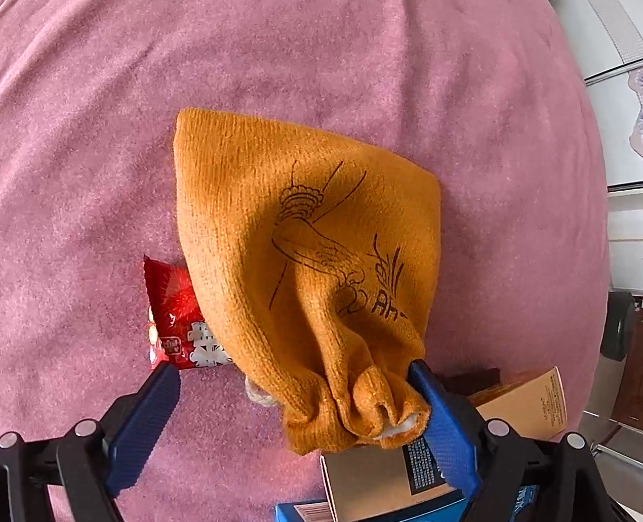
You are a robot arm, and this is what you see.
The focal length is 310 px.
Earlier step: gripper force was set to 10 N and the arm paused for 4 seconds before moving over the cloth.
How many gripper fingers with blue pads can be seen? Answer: Two
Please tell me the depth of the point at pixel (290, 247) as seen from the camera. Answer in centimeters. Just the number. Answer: 9.4
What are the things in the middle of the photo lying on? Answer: A pink cloth surface
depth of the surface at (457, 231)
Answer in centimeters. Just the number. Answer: 16.2
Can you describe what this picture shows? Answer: A mustard-coloured knitted item with a black line drawing lies on pink fabric, partly covering a red packet and some boxes, with two blue-padded gripper fingers at the bottom.
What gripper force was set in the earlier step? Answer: 10 N
